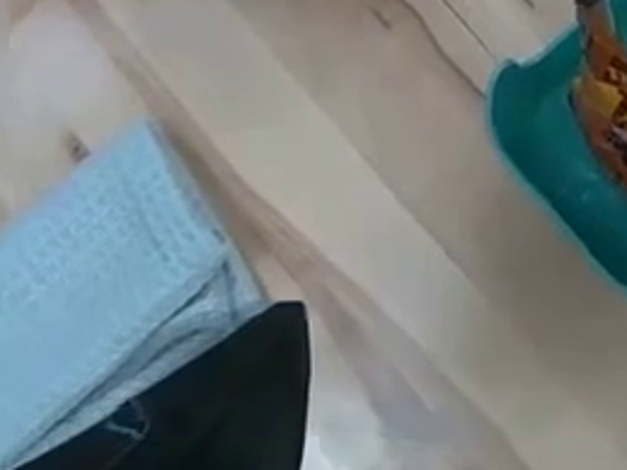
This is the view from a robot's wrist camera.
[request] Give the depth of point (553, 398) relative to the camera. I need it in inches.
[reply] 11.7 inches or so.
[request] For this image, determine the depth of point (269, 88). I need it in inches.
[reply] Close to 13.4 inches.
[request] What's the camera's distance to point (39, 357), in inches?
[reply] 12.8 inches from the camera.
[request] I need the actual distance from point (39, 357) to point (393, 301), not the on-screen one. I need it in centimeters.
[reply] Roughly 13.9 centimeters in a straight line.
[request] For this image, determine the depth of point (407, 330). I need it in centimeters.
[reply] Close to 31.4 centimeters.
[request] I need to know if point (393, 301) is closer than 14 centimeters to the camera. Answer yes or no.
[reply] no
